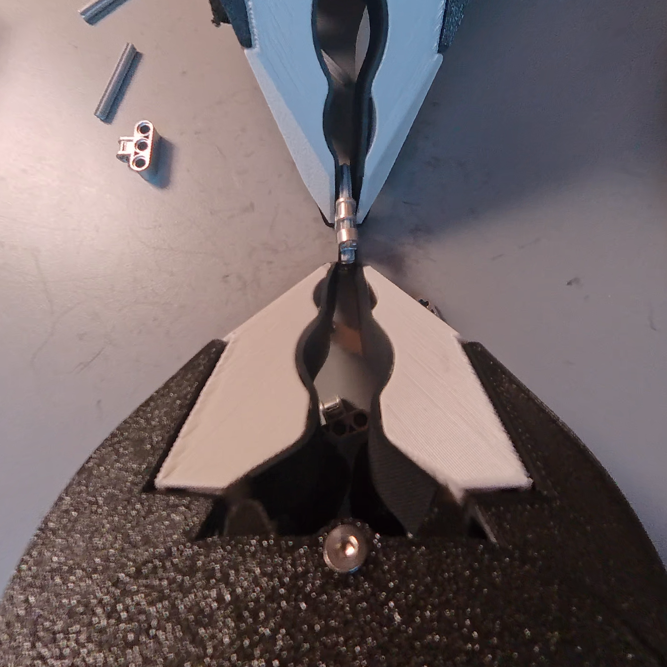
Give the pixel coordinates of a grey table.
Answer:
[47, 320]

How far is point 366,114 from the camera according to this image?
0.410ft

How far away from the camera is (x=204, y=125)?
16.7 centimetres

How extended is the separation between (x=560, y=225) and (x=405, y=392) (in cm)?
12.4

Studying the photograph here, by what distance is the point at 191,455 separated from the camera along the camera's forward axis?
0.235 ft

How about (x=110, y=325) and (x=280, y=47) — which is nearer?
(x=280, y=47)

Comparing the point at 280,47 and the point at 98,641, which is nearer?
the point at 98,641

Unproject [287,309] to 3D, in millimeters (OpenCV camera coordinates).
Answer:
(-13, -7, 108)

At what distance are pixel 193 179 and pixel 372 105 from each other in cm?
8.5

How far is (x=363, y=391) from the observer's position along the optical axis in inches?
5.79

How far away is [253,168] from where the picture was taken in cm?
16.3

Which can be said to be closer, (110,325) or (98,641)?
(98,641)

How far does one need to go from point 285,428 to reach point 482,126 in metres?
0.162

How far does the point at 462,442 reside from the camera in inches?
2.82

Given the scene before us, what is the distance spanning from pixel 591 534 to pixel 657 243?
0.152 m

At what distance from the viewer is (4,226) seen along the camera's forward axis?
16.2 cm

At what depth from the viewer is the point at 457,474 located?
6.7 centimetres

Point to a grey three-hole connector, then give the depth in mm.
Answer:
(139,145), 160 mm

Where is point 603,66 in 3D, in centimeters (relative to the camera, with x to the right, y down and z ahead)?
(12.9, -12.8, 16.5)
